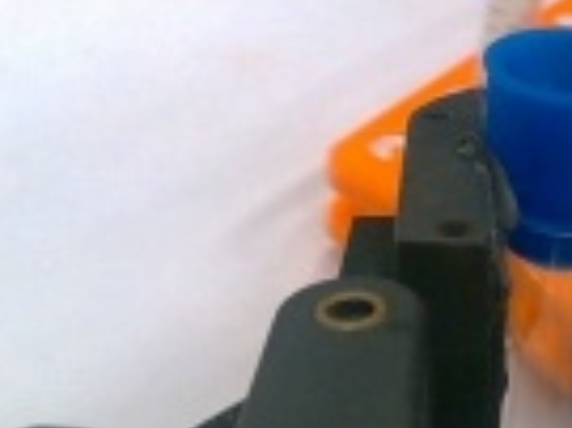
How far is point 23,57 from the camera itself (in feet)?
1.390

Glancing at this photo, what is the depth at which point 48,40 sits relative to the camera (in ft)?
1.428

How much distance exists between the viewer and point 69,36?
1.440ft

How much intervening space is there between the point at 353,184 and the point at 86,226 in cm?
10.1

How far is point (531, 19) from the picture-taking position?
273 millimetres

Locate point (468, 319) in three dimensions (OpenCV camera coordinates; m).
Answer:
(0.016, 0.009, 0.079)

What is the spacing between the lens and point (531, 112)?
0.089 metres

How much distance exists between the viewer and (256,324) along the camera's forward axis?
0.308 metres

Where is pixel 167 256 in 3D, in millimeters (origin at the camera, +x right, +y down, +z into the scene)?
(-39, 14, 331)

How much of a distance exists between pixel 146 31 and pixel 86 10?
0.110ft

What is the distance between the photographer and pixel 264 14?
0.468 m

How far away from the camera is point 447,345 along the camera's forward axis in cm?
8.0

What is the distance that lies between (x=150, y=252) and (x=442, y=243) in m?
0.261

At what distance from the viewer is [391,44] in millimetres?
452

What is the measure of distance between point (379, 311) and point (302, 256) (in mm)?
260

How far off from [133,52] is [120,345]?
175mm

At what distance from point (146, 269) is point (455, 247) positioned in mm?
256

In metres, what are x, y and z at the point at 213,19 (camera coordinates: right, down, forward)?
(-0.033, -0.096, 0.460)
